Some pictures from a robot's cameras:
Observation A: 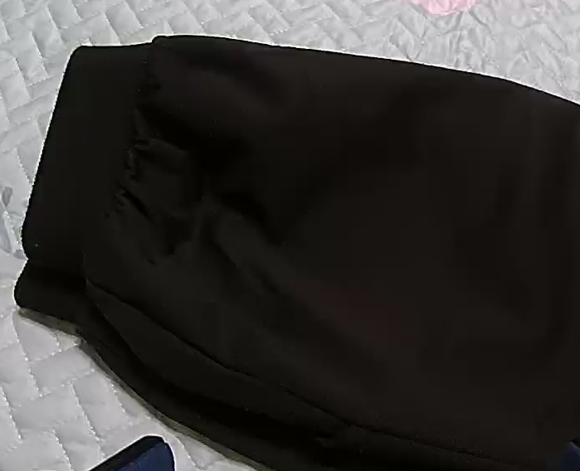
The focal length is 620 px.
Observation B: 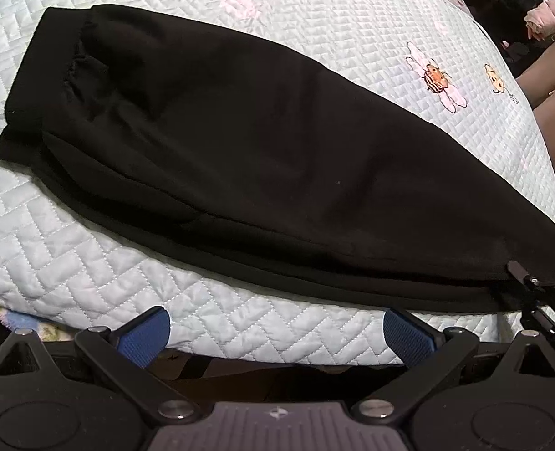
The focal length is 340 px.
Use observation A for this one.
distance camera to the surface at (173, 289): 0.240 metres
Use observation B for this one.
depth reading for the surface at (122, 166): 0.185 metres
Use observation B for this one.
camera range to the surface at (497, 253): 0.371 metres
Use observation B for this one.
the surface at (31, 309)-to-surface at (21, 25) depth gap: 0.056 metres
